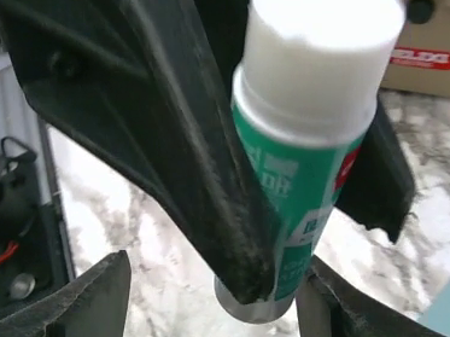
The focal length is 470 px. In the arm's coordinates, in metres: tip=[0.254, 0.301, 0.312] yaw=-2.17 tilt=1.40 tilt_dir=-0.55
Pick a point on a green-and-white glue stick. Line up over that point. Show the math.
Green-and-white glue stick: at (326, 21)
Going straight down, the gripper lands at: (210, 262)
Error right in the image ~ 0.043 m
Error up in the image ~ -0.017 m, ignoring height (the point only appears above the landing spot because of the viewpoint)
Image right, in the arm's axes = (cos(yaw), sin(yaw)) = (cos(-2.17), sin(-2.17)) = (-0.564, -0.826)
Image up, in the arm's axes = (-sin(yaw), cos(yaw)) = (0.826, -0.564)
Move = error right * image right + error up * image up = 0.043 * (-0.564, -0.826) + (-0.017) * (0.826, -0.564) = (-0.038, -0.026) m
Goal = tip + move = (0.254, 0.301) + (-0.038, -0.026) = (0.216, 0.275) m
Distance to move = sqrt((-0.038)**2 + (-0.026)**2) = 0.046 m
Lined up already (within 0.02 m)? 0.046 >= 0.02, so no
